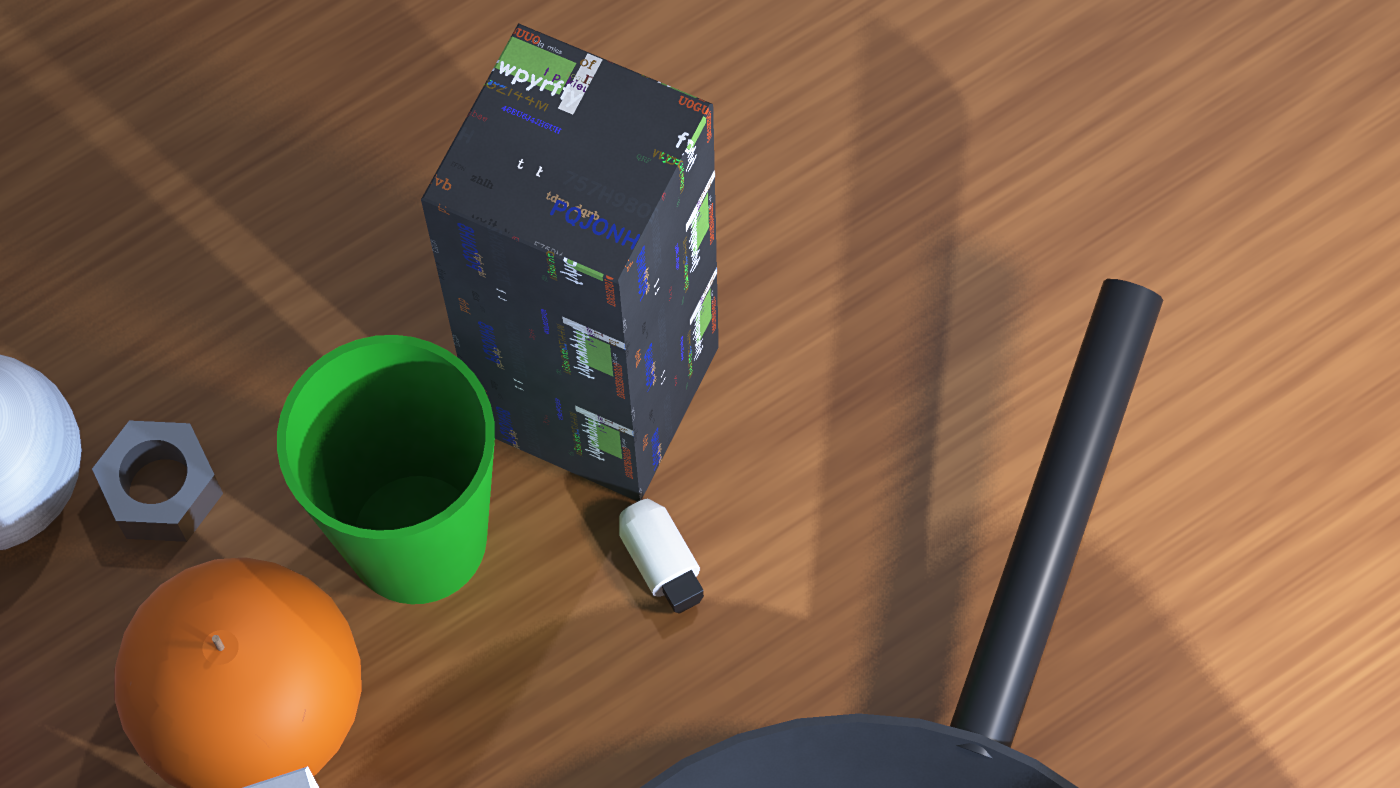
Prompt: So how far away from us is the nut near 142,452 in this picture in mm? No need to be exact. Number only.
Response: 1124

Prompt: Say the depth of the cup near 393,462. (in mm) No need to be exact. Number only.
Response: 1115

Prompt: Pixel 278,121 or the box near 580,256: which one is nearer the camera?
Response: box near 580,256

